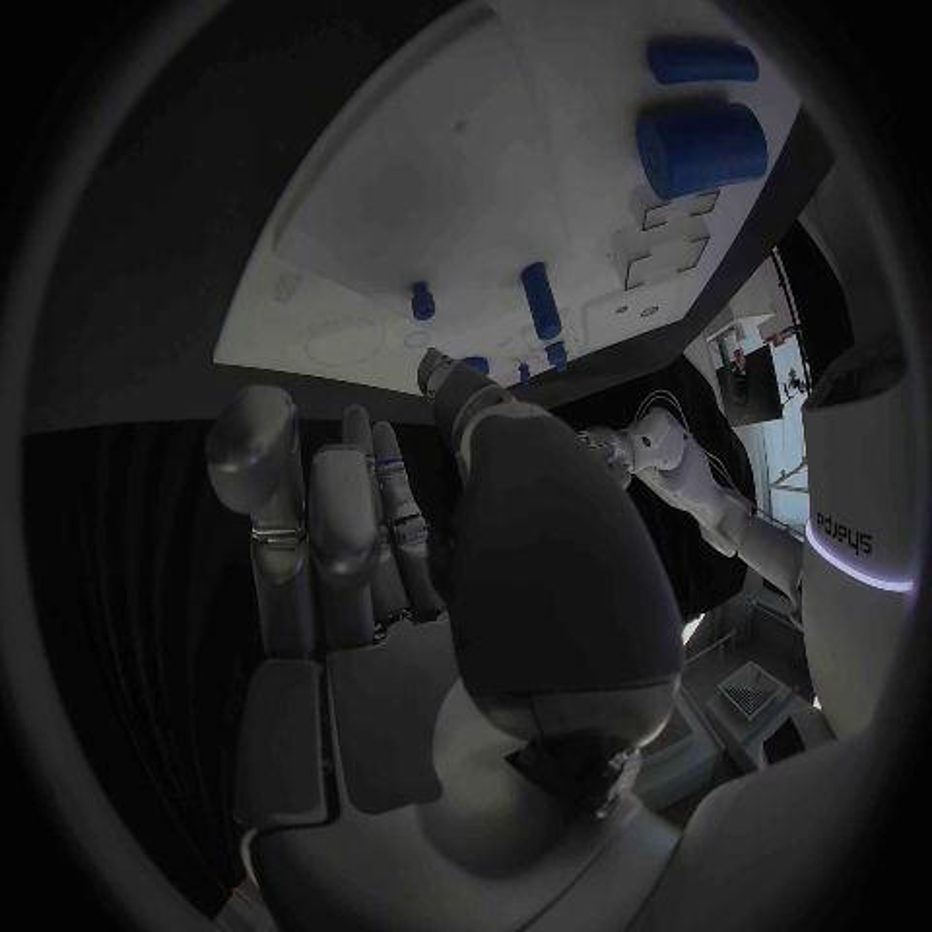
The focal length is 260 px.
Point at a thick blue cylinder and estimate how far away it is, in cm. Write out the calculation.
Location: (534, 282)
Opposite edges: (531, 266), (552, 339)
Size in pixels = √((552 − 531)² + (339 − 266)²) = 76 px
True size ≈ 3.9 cm
Distance from the camera = focal length × true size ÷ size in pixels = 260 × 3.9 ÷ 76 = 13.3 cm
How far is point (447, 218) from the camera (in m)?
0.096
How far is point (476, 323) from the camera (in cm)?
19.1
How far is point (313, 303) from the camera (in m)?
0.133
